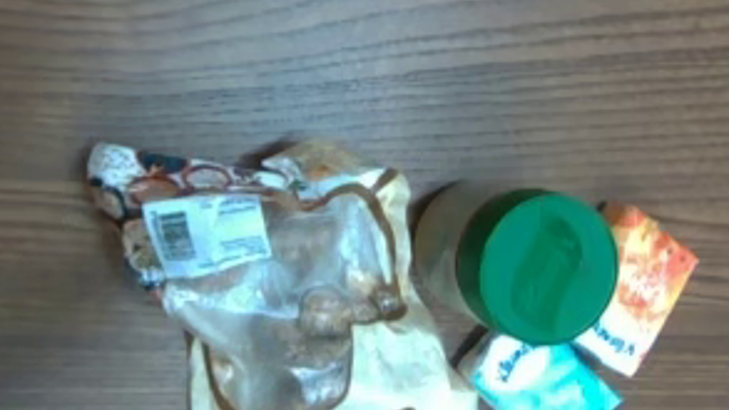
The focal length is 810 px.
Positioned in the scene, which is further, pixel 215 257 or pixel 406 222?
pixel 406 222

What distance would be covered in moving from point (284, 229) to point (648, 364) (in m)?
0.236

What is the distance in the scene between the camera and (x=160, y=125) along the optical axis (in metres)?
0.377

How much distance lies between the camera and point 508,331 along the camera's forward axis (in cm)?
34.2

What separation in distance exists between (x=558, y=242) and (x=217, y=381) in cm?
16.7

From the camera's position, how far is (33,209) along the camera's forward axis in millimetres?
365

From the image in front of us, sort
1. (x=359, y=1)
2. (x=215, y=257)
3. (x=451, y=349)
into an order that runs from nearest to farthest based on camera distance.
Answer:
(x=215, y=257) → (x=359, y=1) → (x=451, y=349)

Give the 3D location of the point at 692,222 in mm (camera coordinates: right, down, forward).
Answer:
(185, 10, 460)

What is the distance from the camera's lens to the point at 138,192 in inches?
13.32

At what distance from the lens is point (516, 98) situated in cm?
42.4

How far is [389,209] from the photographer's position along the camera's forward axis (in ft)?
1.228

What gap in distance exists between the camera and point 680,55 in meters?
0.447

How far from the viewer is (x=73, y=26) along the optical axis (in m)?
0.363

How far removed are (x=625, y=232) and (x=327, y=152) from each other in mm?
161

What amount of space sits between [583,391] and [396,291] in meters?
0.111

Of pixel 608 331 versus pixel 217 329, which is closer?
pixel 217 329

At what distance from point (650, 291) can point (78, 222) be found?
0.287 m

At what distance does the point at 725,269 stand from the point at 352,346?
0.777 ft

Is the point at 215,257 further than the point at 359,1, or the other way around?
the point at 359,1

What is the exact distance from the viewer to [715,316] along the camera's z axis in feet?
1.542

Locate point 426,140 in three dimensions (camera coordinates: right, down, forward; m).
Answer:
(0.031, -0.033, 0.413)

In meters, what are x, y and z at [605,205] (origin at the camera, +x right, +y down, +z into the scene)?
(0.131, 0.000, 0.443)

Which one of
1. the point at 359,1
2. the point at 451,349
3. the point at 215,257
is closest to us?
the point at 215,257
